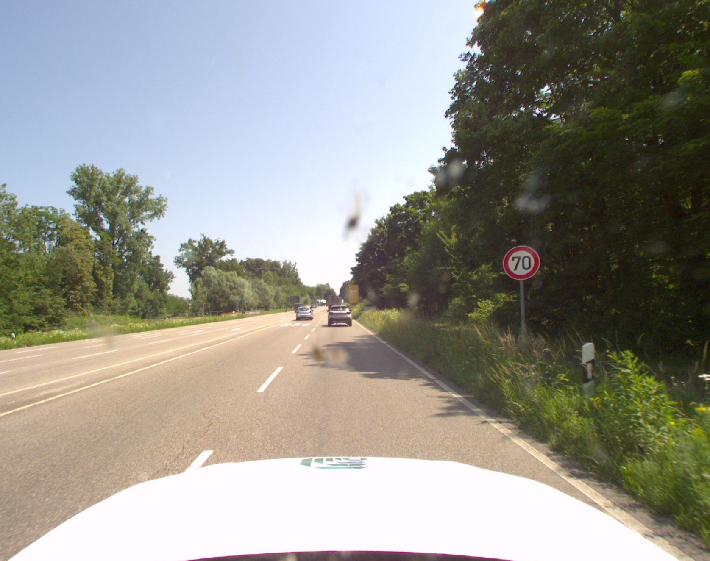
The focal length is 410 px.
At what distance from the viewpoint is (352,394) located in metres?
7.12

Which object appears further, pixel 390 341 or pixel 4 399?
pixel 390 341

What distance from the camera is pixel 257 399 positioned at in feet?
22.1

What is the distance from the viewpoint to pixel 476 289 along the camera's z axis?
30886 millimetres

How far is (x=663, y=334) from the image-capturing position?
13.4 m

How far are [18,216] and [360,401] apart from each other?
149 ft

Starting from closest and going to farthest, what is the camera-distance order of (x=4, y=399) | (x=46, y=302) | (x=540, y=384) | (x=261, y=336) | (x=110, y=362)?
(x=540, y=384) → (x=4, y=399) → (x=110, y=362) → (x=261, y=336) → (x=46, y=302)

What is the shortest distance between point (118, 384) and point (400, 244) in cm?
4309

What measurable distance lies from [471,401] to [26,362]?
16.9 meters

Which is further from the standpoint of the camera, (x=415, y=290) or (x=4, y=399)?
(x=415, y=290)

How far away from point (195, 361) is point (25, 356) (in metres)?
12.9

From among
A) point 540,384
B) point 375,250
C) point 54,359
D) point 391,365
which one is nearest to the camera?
point 540,384

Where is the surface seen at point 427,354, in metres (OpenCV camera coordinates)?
(1.78, 1.85, 10.37)

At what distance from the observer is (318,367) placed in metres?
10.2

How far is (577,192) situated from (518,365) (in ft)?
20.6

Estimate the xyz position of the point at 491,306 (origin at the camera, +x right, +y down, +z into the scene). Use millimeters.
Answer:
(9209, 1840, 28684)

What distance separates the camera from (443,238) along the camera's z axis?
37.4m

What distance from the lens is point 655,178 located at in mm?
8095

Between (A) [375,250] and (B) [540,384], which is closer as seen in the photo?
(B) [540,384]

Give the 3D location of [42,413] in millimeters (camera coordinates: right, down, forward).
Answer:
(-4709, 1980, 5787)

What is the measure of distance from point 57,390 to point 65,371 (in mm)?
4066

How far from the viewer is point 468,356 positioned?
867 cm

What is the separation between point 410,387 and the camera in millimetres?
7641
